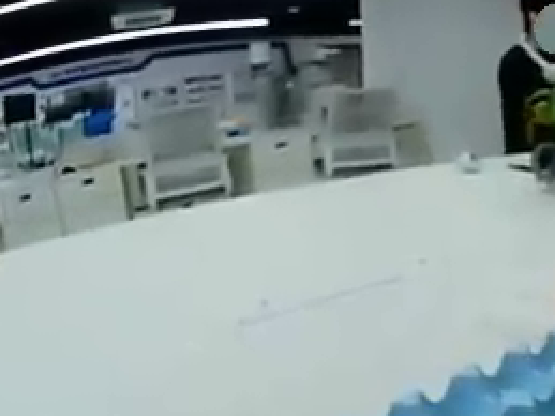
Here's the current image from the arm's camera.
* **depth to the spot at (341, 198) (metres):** 0.9
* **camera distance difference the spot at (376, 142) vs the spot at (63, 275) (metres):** 2.2
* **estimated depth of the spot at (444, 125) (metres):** 3.1
